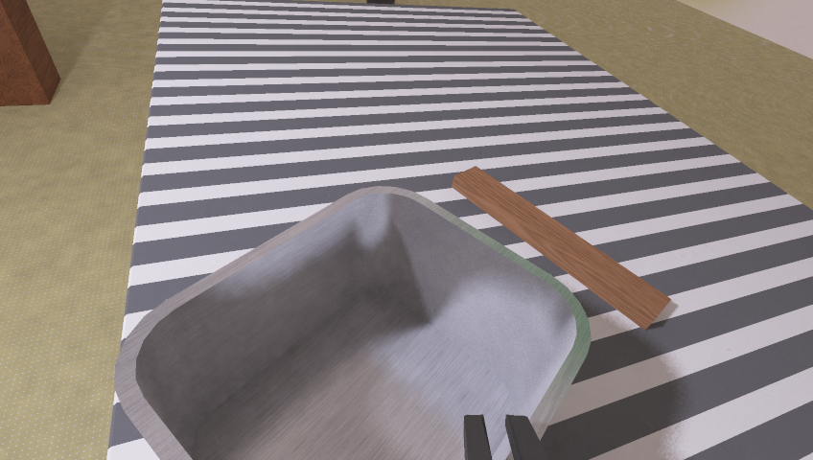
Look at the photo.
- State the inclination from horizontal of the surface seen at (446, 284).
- 90 deg
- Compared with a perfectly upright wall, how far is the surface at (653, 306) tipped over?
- 90 deg
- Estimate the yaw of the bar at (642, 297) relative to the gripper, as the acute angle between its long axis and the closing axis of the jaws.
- 47 deg
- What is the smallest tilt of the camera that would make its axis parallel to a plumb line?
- 47 deg
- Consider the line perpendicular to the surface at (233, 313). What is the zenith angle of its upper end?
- 90 deg
